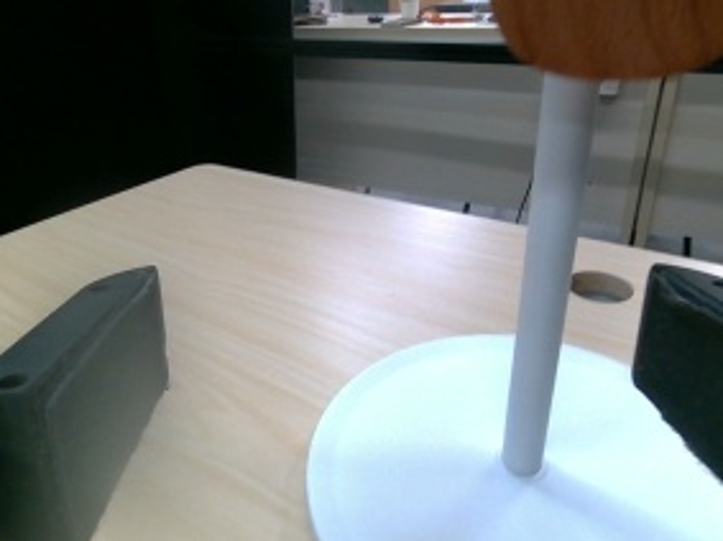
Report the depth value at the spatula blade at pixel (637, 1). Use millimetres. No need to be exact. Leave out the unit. 152
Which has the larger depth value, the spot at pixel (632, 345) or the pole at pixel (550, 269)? spot at pixel (632, 345)
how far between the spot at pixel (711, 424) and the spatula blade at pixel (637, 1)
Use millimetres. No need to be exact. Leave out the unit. 121
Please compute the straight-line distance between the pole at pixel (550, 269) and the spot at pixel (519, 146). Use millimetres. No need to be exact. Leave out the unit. 1541
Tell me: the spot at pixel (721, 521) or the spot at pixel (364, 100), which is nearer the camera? spot at pixel (721, 521)
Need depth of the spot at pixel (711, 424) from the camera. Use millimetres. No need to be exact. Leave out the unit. 83
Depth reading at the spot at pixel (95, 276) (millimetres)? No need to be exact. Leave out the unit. 492
